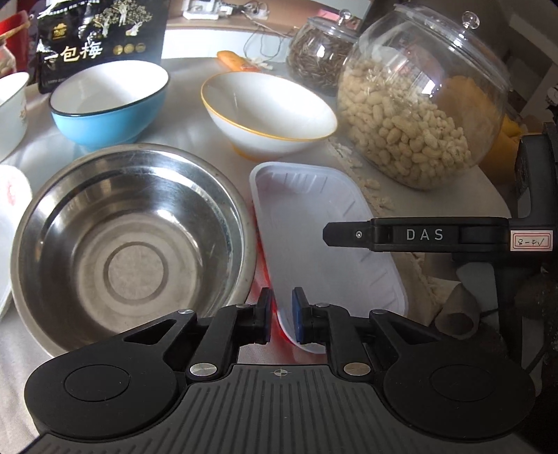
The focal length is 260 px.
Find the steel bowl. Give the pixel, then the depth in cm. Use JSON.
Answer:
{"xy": [129, 241], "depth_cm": 19.1}

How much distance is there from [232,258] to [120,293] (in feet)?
0.306

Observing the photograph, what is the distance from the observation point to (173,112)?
303 mm

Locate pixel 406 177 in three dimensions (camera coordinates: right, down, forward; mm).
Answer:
(184, -77, 343)

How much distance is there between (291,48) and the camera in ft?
1.440

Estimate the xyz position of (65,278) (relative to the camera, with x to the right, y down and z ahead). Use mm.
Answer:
(-159, 36, 142)

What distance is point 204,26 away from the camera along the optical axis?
116.7cm

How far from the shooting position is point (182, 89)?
0.345 meters

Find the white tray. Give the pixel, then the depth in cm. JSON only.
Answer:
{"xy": [302, 233], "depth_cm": 25.1}

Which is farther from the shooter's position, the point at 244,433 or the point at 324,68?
the point at 324,68

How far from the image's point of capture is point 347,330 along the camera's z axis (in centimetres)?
8.1

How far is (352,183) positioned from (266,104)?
15.2 cm

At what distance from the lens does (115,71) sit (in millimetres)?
231

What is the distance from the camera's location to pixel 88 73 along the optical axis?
0.207 m

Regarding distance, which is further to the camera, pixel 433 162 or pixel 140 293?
pixel 433 162

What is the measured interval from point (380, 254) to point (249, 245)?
13.2 cm

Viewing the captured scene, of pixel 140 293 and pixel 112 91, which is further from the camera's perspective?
pixel 112 91

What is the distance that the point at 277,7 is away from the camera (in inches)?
57.07

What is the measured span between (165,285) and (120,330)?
5.0cm
